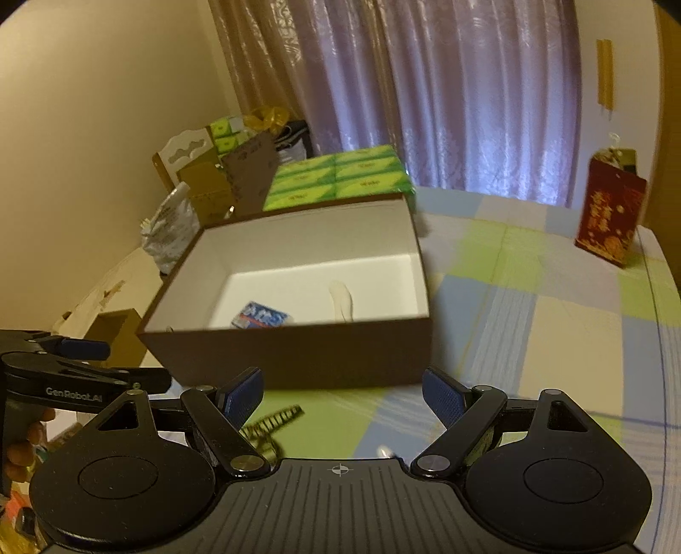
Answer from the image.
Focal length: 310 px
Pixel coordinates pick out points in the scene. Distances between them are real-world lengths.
Could you work out the distance between point (x=90, y=405) and point (x=293, y=431)? Tell me briefly. ~9.8 inches
Is point (x=220, y=180) at less than 22 inches from the camera? Write 1 for yes and 0 for no. 0
distance camera point (x=211, y=470)
Tell me briefly. About 2.1 inches from the camera.
distance camera point (x=381, y=63)
Tell me briefly. About 45.6 inches from the camera.
Report the depth value at point (x=379, y=352). Answer in a sentence. The depth is 12.3 inches.
Answer this for the image: point (x=90, y=405) closer to the camera than point (x=293, y=431)? Write 1 for yes and 0 for no. 1
